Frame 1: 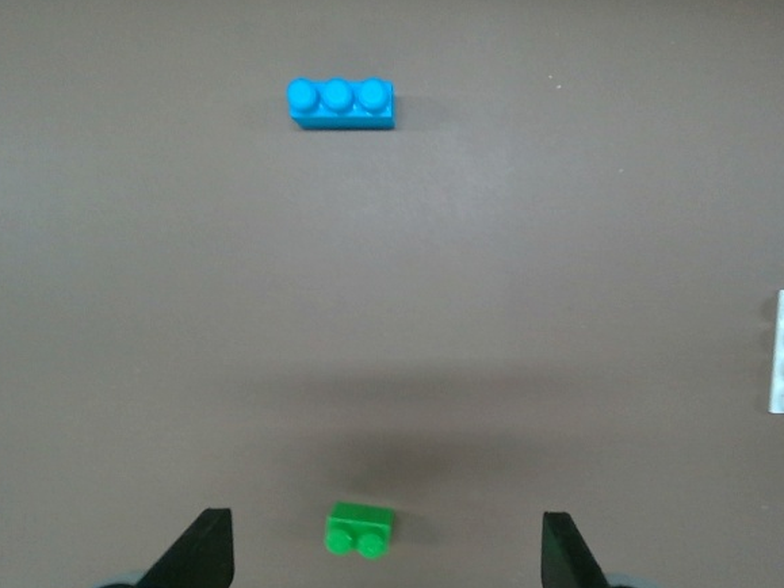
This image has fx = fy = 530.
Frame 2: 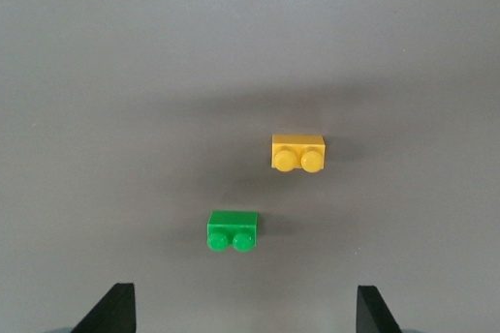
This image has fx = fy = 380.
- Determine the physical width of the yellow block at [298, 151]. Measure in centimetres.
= 6.0
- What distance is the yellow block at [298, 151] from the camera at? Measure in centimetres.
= 44.5
